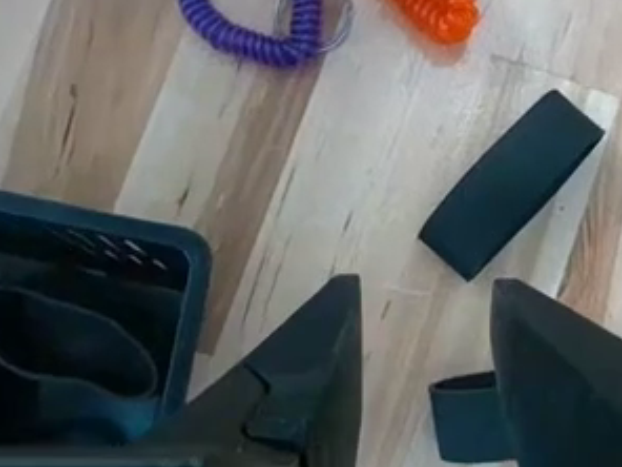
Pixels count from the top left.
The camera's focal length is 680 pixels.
I want to know how far the spot at pixel 240,55 is from the camera.
=> Approximately 0.207 meters.
Checking: how far is the spot at pixel 64,64 from the spot at pixel 240,55?
=> roughly 0.055 meters
The spot at pixel 64,64 is how far from the camera?
=> Roughly 0.213 meters from the viewpoint.
Between the spot at pixel 555,400 and the spot at pixel 139,152, which is further from where the shot was taken?
=> Looks like the spot at pixel 139,152.
Could you estimate how far the spot at pixel 560,211 is from the camera?
=> Approximately 0.194 meters.
Camera distance of the spot at pixel 51,230?
=> Its depth is about 0.164 meters.
